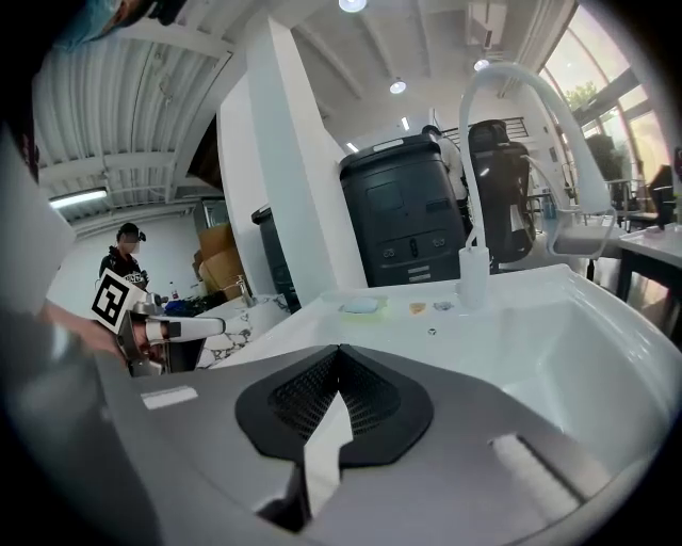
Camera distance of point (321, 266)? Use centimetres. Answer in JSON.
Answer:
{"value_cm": 54}
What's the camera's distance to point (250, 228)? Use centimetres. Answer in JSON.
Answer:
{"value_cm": 124}
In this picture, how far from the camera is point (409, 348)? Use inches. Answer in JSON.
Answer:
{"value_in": 12}
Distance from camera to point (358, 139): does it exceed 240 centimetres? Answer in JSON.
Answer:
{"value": true}
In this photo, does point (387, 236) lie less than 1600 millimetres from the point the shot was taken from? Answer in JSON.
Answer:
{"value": true}
